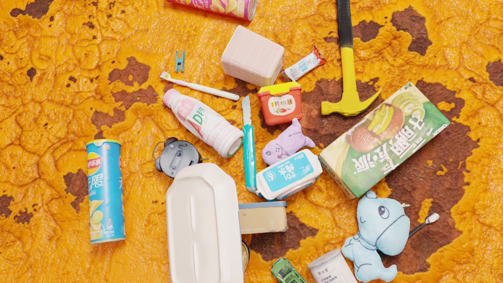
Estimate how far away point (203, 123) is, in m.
0.74
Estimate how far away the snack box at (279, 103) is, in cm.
75.6
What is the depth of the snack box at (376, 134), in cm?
72.1
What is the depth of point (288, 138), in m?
0.73
